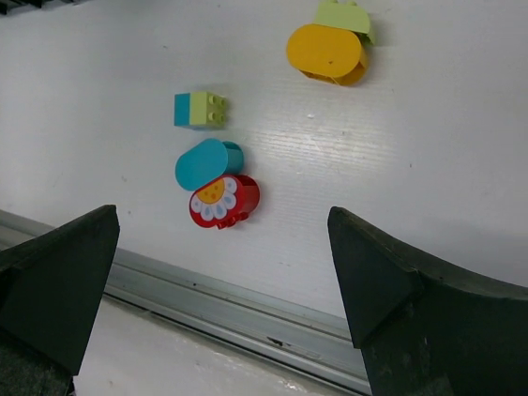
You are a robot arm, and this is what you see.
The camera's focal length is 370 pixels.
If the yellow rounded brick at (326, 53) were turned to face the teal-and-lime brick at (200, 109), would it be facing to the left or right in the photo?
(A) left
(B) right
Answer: A
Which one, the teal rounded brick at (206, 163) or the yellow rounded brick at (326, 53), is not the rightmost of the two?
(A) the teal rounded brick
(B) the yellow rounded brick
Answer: A
